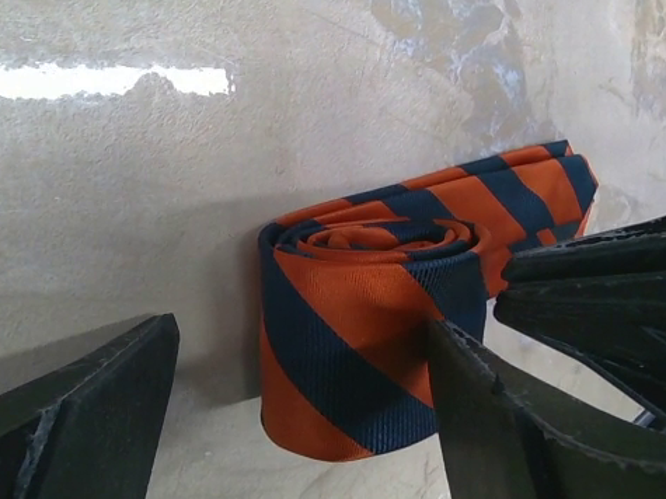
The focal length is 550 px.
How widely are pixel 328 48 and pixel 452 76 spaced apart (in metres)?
0.07

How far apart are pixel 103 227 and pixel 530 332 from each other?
0.12 m

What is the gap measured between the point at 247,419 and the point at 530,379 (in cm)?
10.2

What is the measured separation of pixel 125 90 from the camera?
139 mm

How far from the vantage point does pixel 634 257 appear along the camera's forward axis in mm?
140

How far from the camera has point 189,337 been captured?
158 millimetres

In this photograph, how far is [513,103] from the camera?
254 millimetres

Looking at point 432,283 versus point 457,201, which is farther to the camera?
point 457,201

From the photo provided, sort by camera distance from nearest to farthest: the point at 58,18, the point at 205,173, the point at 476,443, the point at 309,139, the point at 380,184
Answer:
1. the point at 476,443
2. the point at 58,18
3. the point at 205,173
4. the point at 309,139
5. the point at 380,184

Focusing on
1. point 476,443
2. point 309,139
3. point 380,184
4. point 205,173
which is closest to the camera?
point 476,443

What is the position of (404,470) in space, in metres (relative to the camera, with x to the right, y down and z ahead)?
(0.030, 0.092, 0.229)

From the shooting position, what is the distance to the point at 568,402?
89 millimetres

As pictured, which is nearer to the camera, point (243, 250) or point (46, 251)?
point (46, 251)

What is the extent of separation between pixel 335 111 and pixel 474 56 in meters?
0.08

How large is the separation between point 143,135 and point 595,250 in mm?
124

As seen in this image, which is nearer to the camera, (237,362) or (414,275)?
(414,275)

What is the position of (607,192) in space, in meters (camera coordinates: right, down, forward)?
(0.167, -0.035, 0.331)

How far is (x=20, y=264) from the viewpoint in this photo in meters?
0.13

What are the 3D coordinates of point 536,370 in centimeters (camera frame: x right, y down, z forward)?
(11.0, 6.5, 29.6)

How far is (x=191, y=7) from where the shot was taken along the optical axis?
0.15m

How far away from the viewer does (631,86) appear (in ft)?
1.11

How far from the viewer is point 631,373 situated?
150 millimetres

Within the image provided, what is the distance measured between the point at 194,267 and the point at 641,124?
324 millimetres
